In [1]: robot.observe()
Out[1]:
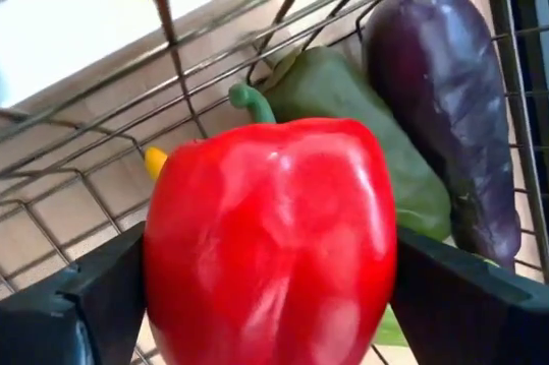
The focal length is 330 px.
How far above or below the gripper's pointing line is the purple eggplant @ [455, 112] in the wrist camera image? Up: 0.037 m
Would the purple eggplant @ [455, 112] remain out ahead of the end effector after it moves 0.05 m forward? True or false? False
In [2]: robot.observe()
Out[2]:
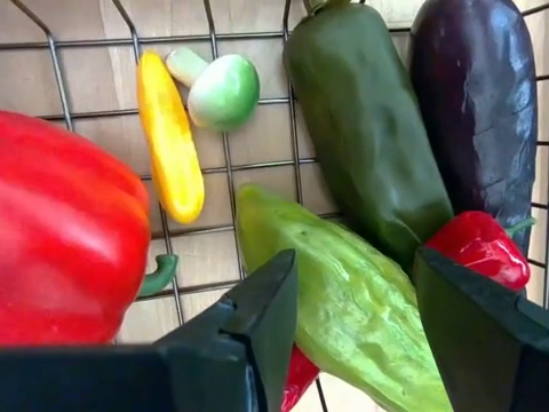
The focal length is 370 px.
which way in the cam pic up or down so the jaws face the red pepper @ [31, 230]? Up
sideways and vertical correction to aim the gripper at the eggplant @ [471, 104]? Right: 0.044 m, then up: 0.044 m
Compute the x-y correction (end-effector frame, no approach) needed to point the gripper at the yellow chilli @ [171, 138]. Left: 0.064 m, then up: 0.031 m
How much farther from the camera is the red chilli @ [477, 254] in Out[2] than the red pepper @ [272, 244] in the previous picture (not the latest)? 0.051 m
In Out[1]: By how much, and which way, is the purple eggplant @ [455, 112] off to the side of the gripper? Right: 0.079 m
